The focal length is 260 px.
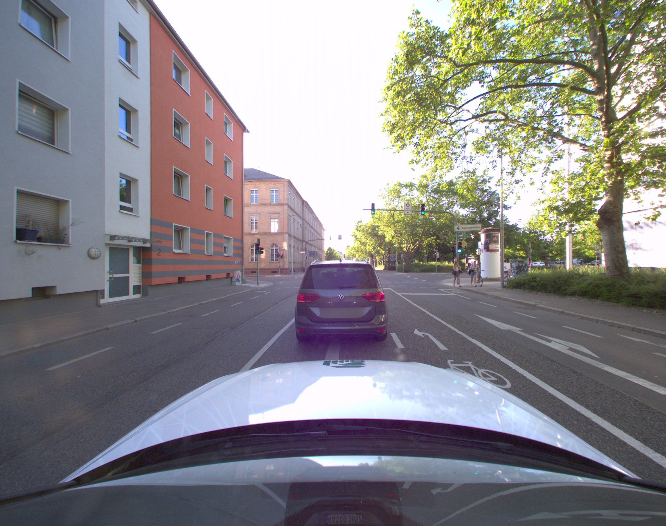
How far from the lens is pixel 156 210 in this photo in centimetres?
1151

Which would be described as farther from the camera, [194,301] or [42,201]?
[194,301]

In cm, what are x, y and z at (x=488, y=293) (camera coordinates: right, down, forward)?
(785, 149, 1280)

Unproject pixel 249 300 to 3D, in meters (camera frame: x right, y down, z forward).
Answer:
(-3.67, 1.65, 11.41)

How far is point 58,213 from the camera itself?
792 cm

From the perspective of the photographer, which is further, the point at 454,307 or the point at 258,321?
the point at 454,307

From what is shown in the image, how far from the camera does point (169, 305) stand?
991cm

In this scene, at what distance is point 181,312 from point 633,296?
48.9 feet

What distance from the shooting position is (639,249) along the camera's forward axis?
1879 centimetres

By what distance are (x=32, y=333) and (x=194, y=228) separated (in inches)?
353

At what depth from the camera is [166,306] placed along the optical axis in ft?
31.6

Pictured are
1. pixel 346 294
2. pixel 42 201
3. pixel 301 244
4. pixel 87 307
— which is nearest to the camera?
pixel 346 294

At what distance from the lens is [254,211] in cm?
3782

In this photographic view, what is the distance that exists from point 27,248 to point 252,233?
1227 inches

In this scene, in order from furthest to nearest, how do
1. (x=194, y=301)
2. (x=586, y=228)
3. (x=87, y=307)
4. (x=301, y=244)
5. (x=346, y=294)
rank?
(x=301, y=244) > (x=586, y=228) > (x=194, y=301) > (x=87, y=307) > (x=346, y=294)

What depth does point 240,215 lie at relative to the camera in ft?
66.3

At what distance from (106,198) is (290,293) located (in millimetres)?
8295

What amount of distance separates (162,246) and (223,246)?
223 inches

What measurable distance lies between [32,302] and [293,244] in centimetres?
3433

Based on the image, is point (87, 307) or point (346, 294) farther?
point (87, 307)

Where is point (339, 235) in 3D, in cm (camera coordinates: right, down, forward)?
(99, -432, 4066)

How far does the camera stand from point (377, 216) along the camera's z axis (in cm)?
4066

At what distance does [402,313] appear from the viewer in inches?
307
